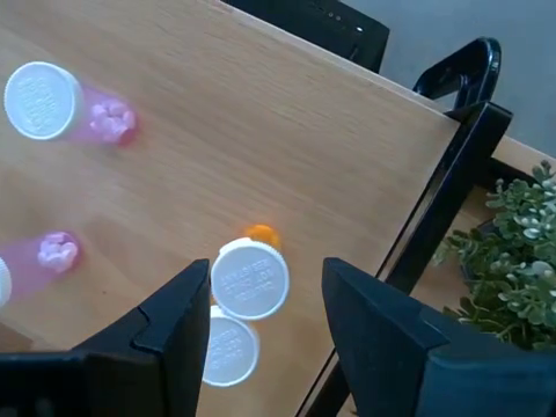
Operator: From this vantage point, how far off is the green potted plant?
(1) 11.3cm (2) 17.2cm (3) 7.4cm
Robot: (2) 17.2cm
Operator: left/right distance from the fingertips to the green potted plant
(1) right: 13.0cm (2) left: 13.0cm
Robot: (1) right: 13.0cm
